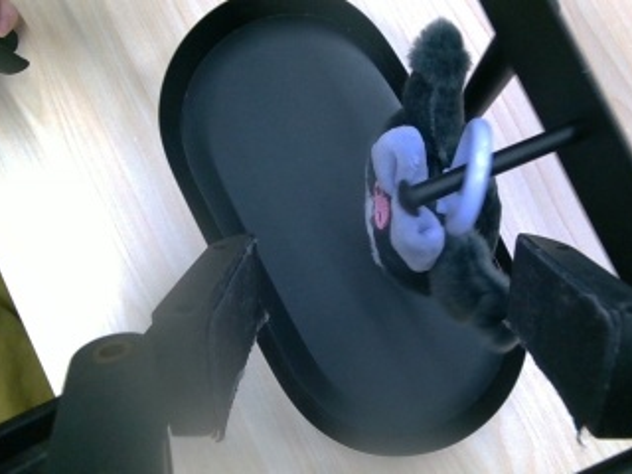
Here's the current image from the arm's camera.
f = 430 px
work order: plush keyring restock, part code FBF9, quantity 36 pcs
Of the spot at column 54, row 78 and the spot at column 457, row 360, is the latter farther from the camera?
nope
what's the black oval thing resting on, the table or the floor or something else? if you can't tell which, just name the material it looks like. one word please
wood
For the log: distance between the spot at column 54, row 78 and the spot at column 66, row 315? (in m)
0.164 m
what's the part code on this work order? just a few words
part code FBF9
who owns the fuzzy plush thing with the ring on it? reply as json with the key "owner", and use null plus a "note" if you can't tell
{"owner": null, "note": "can't tell who owns it from the photo"}
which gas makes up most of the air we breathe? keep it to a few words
nitrogen, about 78 percent
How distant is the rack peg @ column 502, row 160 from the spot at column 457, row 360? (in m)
Approximately 0.195 m.
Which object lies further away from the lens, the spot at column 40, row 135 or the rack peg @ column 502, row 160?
The spot at column 40, row 135 is further away.
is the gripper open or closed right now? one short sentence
the gripper is open, with its two jaws spread apart.
